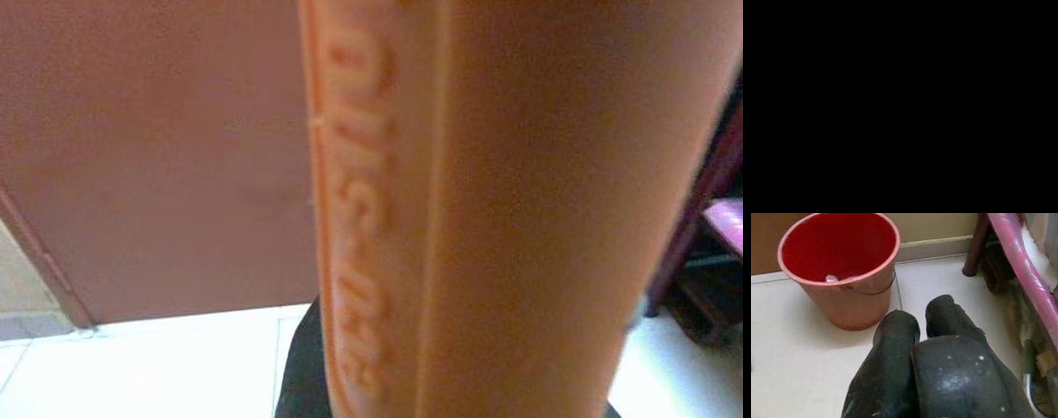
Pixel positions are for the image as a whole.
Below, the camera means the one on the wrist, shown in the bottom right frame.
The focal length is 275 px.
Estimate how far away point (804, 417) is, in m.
0.703
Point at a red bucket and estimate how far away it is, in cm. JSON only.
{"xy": [840, 262], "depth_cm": 85.1}
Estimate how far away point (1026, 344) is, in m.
0.706
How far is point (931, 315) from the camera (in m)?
0.094
